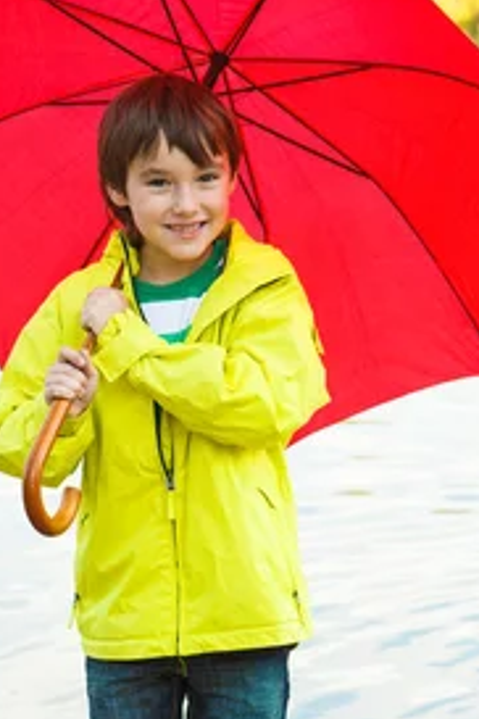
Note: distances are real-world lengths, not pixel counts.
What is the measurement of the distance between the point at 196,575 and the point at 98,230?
2.52ft

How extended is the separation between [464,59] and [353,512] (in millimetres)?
4612

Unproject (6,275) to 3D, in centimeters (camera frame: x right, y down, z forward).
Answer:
(-42, -15, 424)

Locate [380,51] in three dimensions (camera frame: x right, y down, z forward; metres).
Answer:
(0.23, -0.51, 3.95)

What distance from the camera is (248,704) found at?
3.81 metres

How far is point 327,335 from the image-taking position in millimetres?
4263

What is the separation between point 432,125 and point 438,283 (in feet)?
1.02

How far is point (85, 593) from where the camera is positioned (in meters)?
3.84

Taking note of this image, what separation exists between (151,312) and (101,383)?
16cm

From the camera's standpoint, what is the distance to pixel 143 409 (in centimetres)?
378

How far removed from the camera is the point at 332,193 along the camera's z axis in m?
4.18

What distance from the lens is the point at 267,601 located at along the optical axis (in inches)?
148

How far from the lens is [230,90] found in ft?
13.2

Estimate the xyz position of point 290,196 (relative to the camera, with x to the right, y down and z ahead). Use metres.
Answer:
(0.09, -0.29, 4.18)

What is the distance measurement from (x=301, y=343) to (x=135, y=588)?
478 mm

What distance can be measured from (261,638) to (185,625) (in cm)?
12

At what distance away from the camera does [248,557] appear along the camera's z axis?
3751mm

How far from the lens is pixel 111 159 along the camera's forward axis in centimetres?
381
